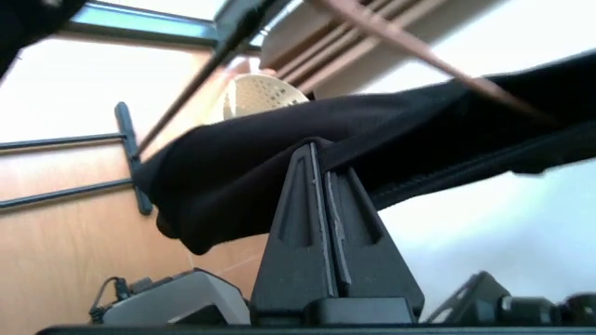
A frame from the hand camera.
Q1. How far away from the viewer does pixel [542, 15] sit?
A1. About 89.2 cm.

Q2. Estimate the distance between the camera and pixel [76, 317].
A2. About 85.6 cm.

Q3. Give me the range from the camera to pixel [220, 262].
A3. About 117.7 cm.

Q4. How far away from the viewer does pixel [437, 268] sit?
A4. About 132.1 cm.

Q5. How far back from the lens is pixel [75, 185]?
A5. About 93.7 cm.

Q6. I need to know: is pixel [427, 245] nearer the camera than pixel [126, 200] is? Return a boolean.
A6. False

